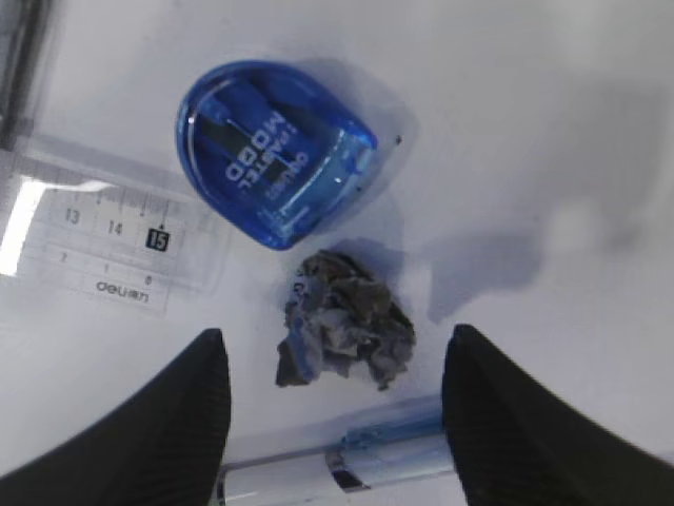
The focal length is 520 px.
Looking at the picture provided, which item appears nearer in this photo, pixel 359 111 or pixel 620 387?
pixel 359 111

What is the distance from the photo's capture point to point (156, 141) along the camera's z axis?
12.7cm

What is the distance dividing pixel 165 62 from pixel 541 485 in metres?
0.114

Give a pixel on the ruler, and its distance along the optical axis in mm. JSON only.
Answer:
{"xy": [96, 248], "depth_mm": 126}

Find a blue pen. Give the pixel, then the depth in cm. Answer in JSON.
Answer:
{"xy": [348, 468], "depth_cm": 14.4}

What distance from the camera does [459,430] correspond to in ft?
0.352

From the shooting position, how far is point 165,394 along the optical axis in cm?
8.7

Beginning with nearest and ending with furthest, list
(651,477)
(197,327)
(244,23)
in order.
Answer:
(651,477) → (244,23) → (197,327)

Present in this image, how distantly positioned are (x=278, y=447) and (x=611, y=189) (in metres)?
0.115

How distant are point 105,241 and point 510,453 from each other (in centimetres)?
10.0

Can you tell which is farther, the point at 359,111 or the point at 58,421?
the point at 58,421

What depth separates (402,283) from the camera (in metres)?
0.138

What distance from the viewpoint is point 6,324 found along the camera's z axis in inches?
5.55

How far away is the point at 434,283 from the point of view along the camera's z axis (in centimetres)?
13.8

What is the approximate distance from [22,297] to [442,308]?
0.113 meters

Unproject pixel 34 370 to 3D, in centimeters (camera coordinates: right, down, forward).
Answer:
(-8.5, 3.8, 14.5)

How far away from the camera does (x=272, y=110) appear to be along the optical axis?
10.9 cm

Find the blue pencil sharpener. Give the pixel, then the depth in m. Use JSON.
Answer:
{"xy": [275, 153], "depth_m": 0.111}

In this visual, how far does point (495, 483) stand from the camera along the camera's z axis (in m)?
0.089

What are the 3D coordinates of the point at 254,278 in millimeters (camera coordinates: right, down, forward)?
(-22, 12, 137)
